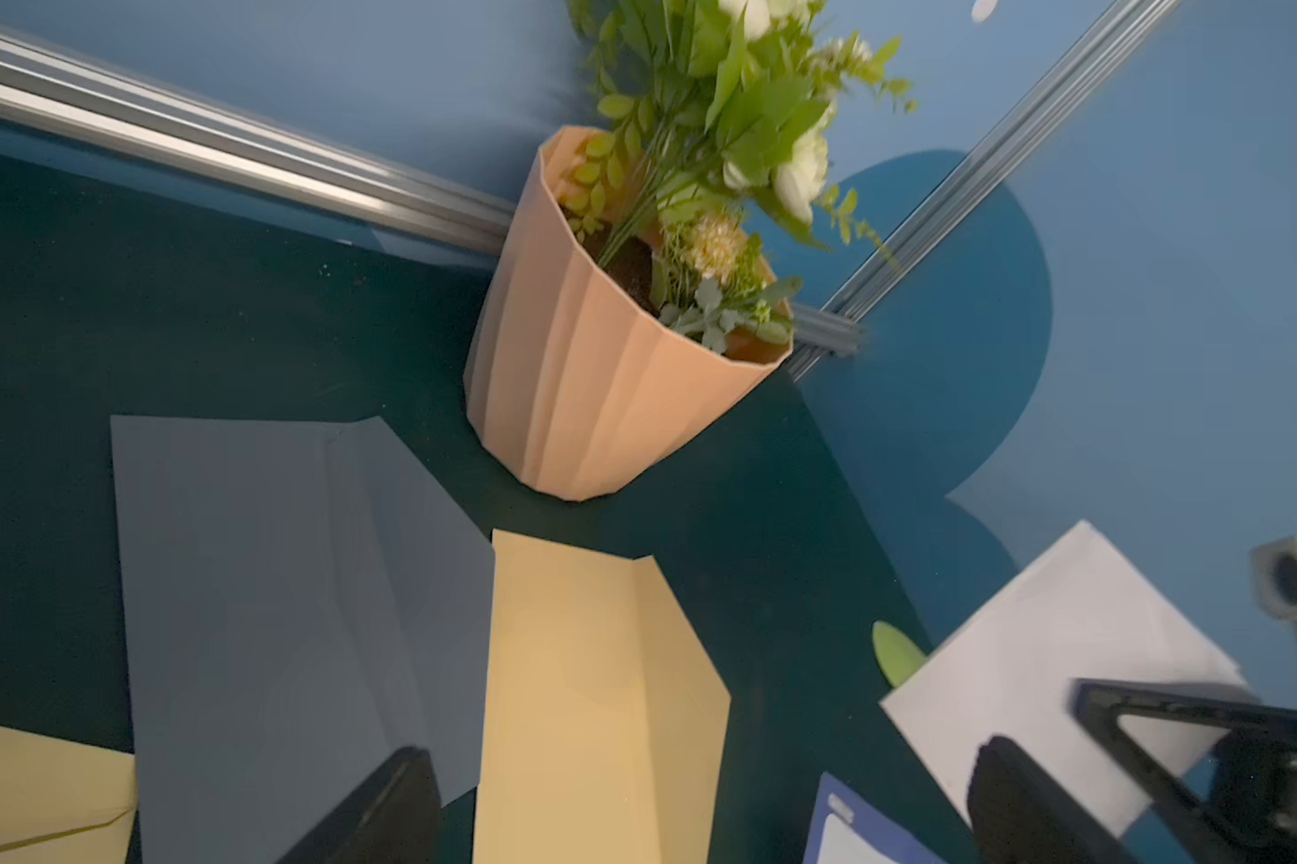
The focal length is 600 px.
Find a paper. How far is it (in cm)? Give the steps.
Pixel: (604, 737)
Endpoints: (485, 717), (724, 733)
Size in pixels = sqrt((724 - 485)^2 + (733 - 717)^2) = 240 px
Real size ≈ 13.5 cm
Distance = focal length * real size / size in pixels = 600 * 13.5 / 240 = 33.8 cm
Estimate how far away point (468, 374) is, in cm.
41.2
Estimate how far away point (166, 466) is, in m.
0.290
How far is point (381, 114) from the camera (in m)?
0.387
